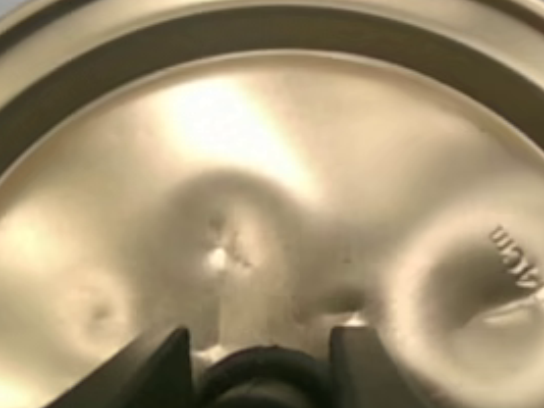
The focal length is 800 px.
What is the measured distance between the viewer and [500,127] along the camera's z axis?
5.93 inches

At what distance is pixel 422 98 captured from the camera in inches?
6.02

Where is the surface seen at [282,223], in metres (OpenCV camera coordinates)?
(0.002, 0.003, 0.151)

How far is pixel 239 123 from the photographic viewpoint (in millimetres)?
156

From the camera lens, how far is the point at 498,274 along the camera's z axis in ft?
0.480

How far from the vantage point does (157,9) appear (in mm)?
154

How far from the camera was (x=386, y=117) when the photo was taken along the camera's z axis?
153 mm

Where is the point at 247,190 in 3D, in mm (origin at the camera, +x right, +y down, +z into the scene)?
(-4, -3, 153)

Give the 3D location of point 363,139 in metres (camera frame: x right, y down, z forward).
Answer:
(0.018, -0.013, 0.153)

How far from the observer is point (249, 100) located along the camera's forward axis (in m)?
0.156

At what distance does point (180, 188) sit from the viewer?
0.509ft

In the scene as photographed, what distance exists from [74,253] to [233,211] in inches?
1.27

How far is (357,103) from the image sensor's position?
15.4cm
